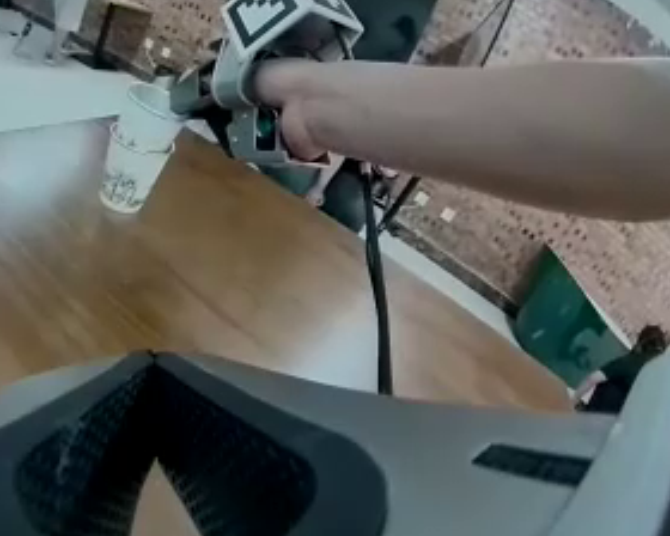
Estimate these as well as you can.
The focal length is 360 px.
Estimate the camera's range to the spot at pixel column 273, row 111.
0.265 metres.
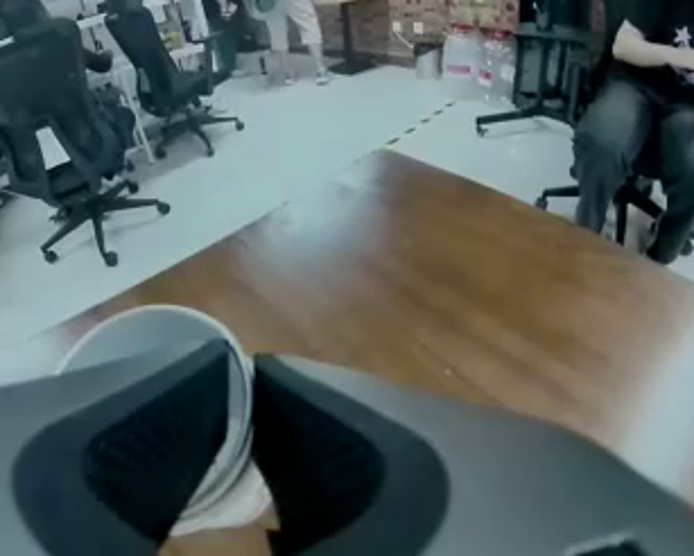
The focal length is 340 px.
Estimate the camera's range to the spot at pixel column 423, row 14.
2.431 metres.
